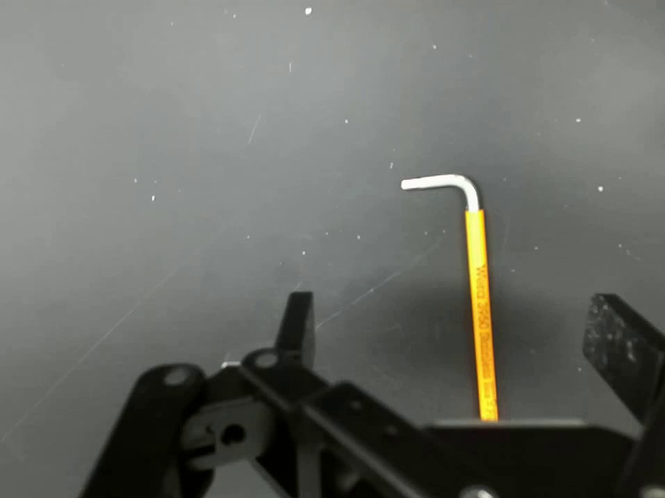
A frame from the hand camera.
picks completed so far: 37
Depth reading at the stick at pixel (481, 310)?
Somewhere near 23.3 cm.
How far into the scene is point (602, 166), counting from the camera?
21.2 cm from the camera.
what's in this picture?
a hex key with an orange sleeve lies on a dark, speckled surface in front of a black robot gripper.
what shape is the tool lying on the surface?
l-shaped
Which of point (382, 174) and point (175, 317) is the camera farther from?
Point (175, 317), by depth.
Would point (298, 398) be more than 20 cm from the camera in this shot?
no
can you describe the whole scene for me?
a black gripper reaches in from the bottom of the view, with its fingers apart over a dark grey surface. an l-shaped metal key with an orange sleeve lies between and beyond the fingers. the surface has scratches and little white specks all over it.
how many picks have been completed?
37 picks
